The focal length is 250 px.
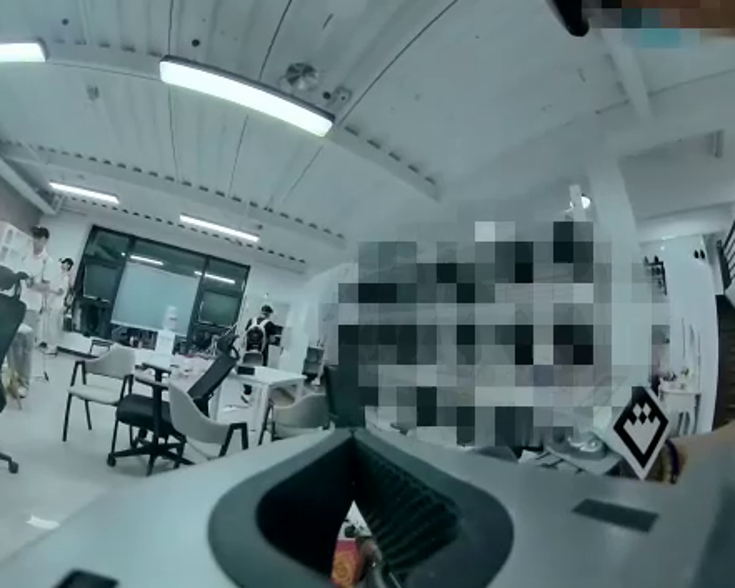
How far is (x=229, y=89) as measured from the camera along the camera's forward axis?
46.60 inches

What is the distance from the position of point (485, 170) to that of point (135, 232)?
568.2 cm

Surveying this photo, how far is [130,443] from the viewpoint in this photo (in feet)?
4.298

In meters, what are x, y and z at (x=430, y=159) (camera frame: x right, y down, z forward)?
(0.597, -1.253, 2.183)

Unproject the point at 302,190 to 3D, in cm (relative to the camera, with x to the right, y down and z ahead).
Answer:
(-77.7, -127.3, 290.3)

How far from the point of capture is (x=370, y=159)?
2.053 metres

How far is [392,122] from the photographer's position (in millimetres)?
1839

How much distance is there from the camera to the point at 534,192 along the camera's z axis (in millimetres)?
2293

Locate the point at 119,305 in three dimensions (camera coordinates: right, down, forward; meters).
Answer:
(-4.714, 0.161, 3.528)

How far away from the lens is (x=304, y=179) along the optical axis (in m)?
2.682

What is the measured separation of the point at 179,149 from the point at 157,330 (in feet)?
11.576

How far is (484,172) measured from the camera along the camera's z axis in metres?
2.212

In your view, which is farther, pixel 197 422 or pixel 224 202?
pixel 224 202

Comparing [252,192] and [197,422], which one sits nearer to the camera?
[197,422]

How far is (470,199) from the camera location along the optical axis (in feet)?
8.588

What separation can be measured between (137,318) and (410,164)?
530.3cm

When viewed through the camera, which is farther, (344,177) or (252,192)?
(252,192)

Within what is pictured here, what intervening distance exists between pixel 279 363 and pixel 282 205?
2879 millimetres

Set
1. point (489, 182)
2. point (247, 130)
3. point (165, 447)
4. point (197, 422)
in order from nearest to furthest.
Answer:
point (197, 422), point (165, 447), point (247, 130), point (489, 182)

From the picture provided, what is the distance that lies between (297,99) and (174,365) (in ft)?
14.987

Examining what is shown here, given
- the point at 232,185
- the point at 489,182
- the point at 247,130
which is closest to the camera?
the point at 247,130

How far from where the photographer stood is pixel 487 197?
252.5 centimetres

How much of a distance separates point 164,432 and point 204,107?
2590mm
